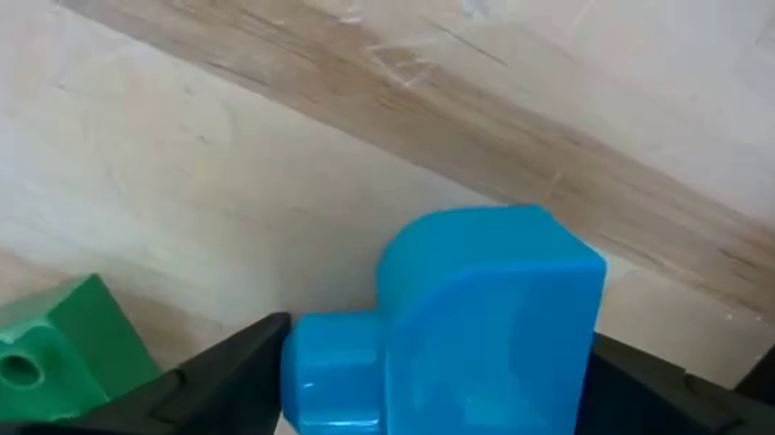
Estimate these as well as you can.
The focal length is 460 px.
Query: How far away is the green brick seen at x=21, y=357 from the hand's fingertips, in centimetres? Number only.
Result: 8.2
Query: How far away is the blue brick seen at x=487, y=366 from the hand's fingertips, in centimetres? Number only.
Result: 3.1
